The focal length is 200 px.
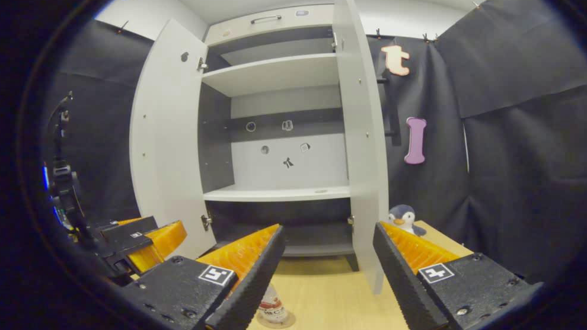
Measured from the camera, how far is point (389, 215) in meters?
0.636

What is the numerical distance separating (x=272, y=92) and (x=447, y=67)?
112.6 centimetres

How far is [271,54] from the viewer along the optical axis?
0.660 metres

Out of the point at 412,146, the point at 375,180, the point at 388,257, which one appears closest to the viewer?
the point at 388,257

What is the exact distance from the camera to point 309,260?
71.1 cm

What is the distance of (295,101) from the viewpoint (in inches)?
29.91

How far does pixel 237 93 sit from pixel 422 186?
44.68 inches

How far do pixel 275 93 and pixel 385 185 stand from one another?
0.687 meters

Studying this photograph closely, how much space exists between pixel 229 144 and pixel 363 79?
27.05 inches

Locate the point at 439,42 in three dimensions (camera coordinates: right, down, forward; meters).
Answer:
(0.948, -0.940, 0.732)

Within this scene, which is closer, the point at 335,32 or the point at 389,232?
the point at 389,232

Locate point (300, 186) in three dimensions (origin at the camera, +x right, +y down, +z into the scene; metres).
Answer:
(0.030, 0.105, 0.797)

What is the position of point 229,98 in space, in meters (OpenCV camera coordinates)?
(-0.300, -0.331, 0.781)

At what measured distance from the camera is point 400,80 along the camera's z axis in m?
0.886

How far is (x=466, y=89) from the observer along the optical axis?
2.175 ft

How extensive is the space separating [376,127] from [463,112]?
1073 mm

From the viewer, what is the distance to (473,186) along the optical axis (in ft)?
2.498

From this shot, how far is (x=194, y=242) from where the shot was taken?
50.1 cm

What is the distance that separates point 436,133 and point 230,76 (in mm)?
1099

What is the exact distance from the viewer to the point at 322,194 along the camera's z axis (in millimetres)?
498

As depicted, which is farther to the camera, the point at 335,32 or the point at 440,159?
the point at 440,159

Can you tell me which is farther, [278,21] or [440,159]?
[440,159]

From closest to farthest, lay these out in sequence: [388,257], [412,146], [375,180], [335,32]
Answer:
[388,257] < [375,180] < [335,32] < [412,146]
